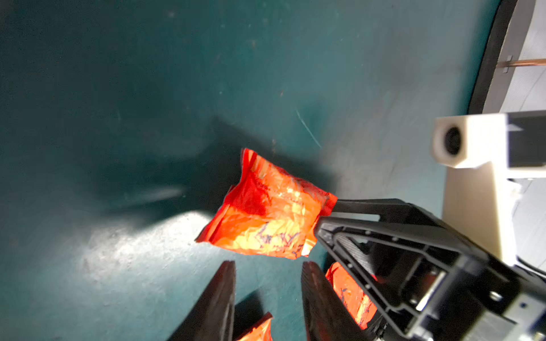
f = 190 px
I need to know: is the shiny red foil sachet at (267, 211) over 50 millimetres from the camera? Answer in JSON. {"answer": true}
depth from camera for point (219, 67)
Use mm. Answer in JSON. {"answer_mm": 100}
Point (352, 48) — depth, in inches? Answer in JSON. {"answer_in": 6}
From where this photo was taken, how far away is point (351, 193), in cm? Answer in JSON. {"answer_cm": 20}
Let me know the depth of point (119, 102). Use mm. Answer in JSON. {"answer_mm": 82}
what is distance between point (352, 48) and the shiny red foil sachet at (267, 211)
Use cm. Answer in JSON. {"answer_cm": 13}
